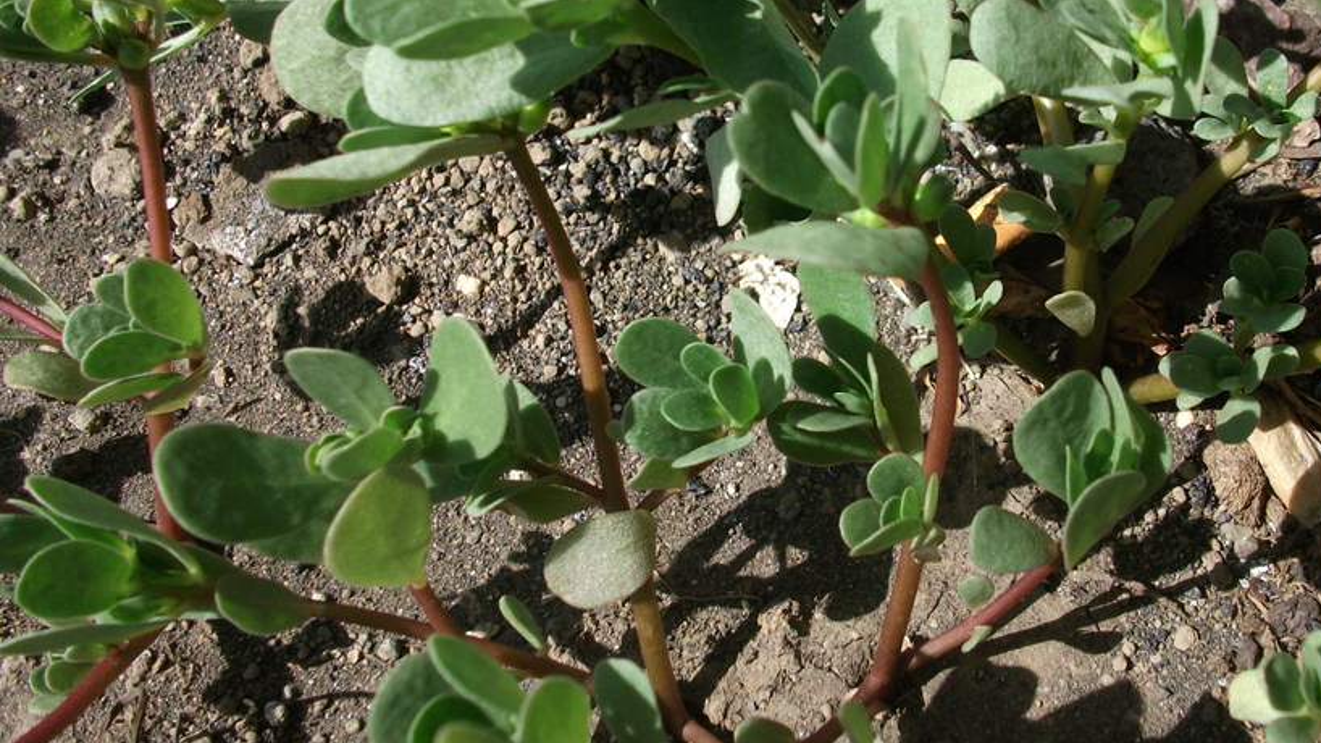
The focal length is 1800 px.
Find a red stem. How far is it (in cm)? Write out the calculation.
Location: (157, 238)
Edge pixels: (144, 67), (175, 540)
Apparent span = sqrt((175 - 144)^2 + (540 - 67)^2) = 474 px
Actual span ≈ 4.9 cm
Depth = focal length * actual span / apparent span = 1800 * 4.9 / 474 = 18.6 cm
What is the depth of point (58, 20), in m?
0.175
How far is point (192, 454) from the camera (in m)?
0.142
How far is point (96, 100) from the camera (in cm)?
21.6
